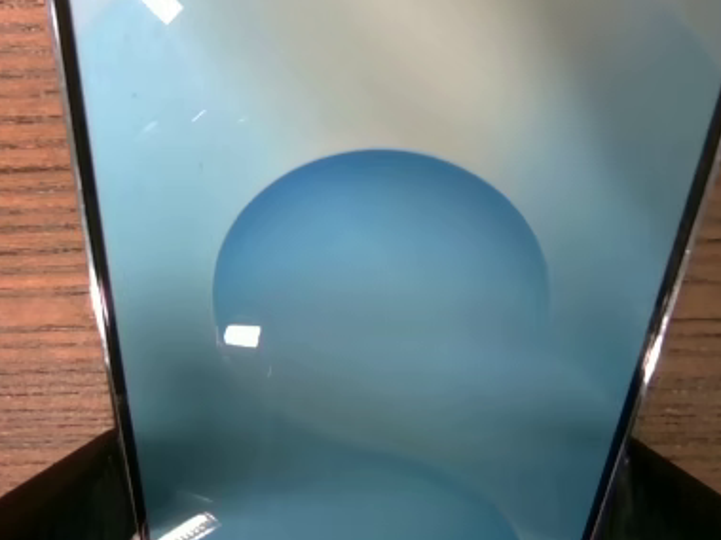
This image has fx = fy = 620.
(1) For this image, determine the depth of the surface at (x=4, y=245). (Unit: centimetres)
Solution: ~8.3 centimetres
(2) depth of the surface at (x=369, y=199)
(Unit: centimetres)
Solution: ~6.9 centimetres
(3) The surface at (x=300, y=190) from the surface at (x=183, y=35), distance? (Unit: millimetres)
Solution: ~20 millimetres
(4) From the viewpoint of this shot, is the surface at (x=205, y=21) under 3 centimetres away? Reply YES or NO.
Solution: NO
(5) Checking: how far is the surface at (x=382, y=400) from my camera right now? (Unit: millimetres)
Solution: ~82 millimetres
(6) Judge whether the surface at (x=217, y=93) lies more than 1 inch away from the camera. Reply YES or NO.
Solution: YES
